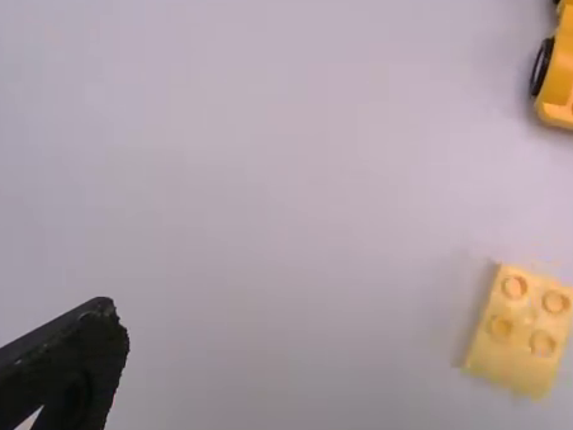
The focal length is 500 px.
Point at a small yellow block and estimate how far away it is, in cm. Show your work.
Location: (527, 316)
Edge pixels: (503, 385), (543, 276)
Size in pixels = √((543 - 503)² + (385 - 276)²) = 116 px
Real size ≈ 4.5 cm
Distance from the camera = focal length × real size / size in pixels = 500 × 4.5 / 116 = 19.4 cm
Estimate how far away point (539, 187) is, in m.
0.220
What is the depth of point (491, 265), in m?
0.215
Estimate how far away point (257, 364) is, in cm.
21.8
